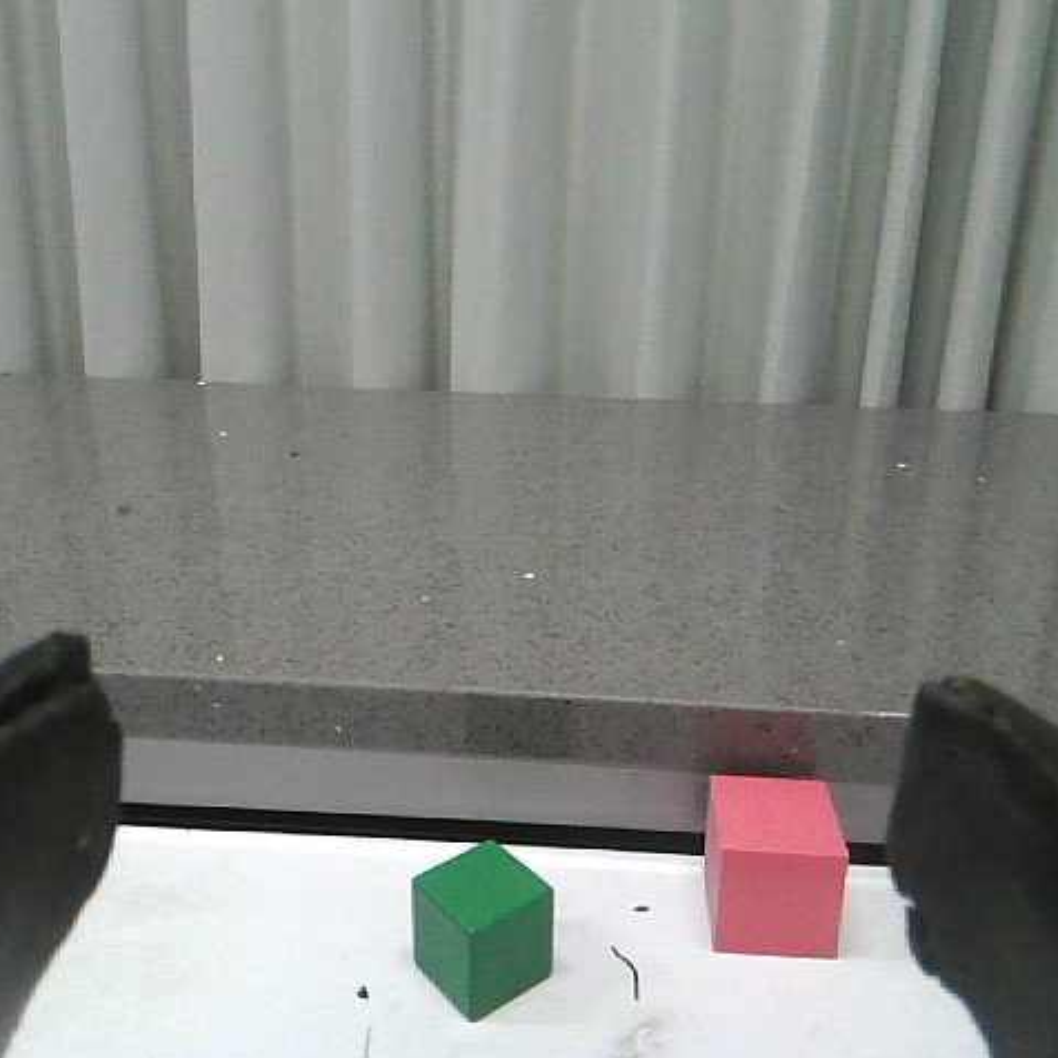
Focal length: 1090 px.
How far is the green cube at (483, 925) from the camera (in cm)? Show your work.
Real span ≈ 7.3 cm
Opposite edges: (419, 965), (547, 886)
Span in the image = sqrt((547 - 419)^2 + (965 - 886)^2) = 150 px
Distance = focal length * real span / span in the image = 1090 * 7.3 / 150 = 53.0 cm
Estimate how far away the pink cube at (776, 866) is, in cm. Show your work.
Real span ≈ 6.5 cm
Opposite edges: (706, 862), (846, 870)
Span in the image = sqrt((846 - 706)^2 + (870 - 862)^2) = 140 px
Distance = focal length * real span / span in the image = 1090 * 6.5 / 140 = 50.6 cm
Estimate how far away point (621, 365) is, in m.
1.184
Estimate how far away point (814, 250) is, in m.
1.120
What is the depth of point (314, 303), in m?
1.208
